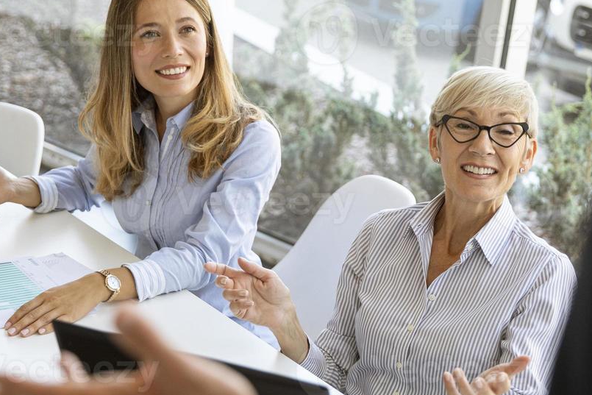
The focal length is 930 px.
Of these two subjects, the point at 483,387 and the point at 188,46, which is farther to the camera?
the point at 188,46

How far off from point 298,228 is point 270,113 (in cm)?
56

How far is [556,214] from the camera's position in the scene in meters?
3.44

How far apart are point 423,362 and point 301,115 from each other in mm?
2390

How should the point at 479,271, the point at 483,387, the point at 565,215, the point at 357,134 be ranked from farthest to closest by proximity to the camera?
the point at 357,134, the point at 565,215, the point at 479,271, the point at 483,387

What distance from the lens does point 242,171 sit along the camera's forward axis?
8.70ft

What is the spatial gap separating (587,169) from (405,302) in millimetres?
1475

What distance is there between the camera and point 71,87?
5470 mm

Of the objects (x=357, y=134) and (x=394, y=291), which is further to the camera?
(x=357, y=134)

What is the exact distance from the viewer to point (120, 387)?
59 cm

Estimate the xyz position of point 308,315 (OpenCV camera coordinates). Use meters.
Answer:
(0.04, 0.36, 2.83)

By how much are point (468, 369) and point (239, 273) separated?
0.56 m

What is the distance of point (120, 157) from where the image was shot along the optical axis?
285cm

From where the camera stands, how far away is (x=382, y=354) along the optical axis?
84.8 inches

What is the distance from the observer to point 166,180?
109 inches

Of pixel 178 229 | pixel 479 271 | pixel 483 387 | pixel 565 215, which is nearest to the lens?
pixel 483 387

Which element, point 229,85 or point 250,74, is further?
point 250,74

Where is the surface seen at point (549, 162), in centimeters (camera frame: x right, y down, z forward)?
(95, -13, 344)

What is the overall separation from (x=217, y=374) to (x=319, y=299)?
88.7 inches

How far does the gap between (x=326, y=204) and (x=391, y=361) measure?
856mm

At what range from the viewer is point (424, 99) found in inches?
152

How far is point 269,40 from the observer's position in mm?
4423

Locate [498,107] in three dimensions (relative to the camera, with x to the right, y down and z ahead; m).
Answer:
(0.48, -0.22, 2.21)
